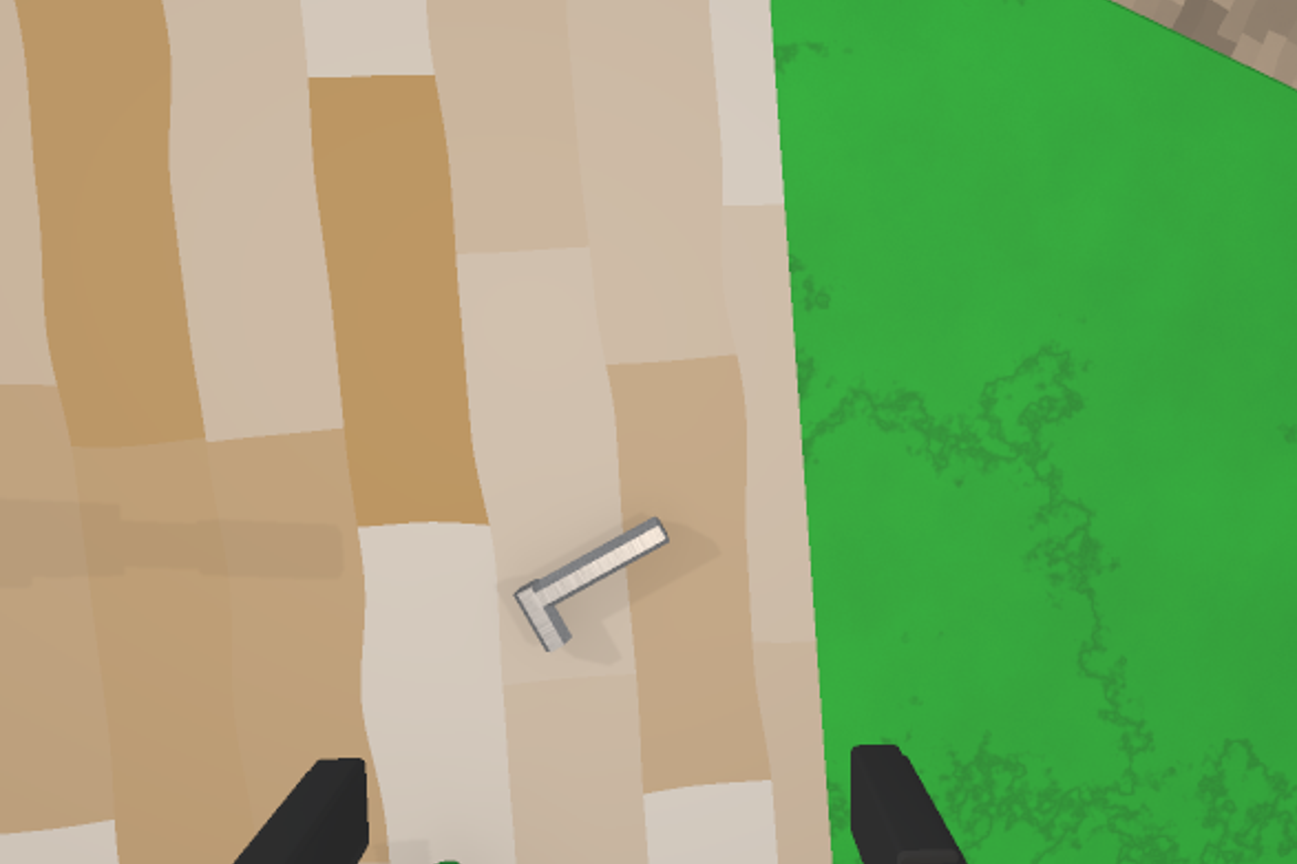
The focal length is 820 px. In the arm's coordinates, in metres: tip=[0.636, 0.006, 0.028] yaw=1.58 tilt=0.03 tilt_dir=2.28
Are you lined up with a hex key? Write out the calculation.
Hex key: pixel (582, 577)
Spot straight below the gripper: (628, 580)
Offset right in the picture ~ -0.014 m
Offset up in the picture ~ 0.003 m
Picture right, in the arm's axes = (cos(yaw), sin(yaw)) = (cos(1.58), sin(1.58)) = (-0.009, 1.000)
Picture up, in the arm's axes = (-sin(yaw), cos(yaw)) = (-1.000, -0.009)
Move = offset right * picture right + offset up * picture up = -0.014 * (-0.009, 1.000) + 0.003 * (-1.000, -0.009) = (-0.003, -0.014) m
New position = tip + move = (0.636, 0.006) + (-0.003, -0.014) = (0.633, -0.008) m
Length of the move = sqrt((-0.003)**2 + (-0.014)**2) = 0.014 m
Lined up (within 0.02 m)? 0.014 < 0.02, so yes
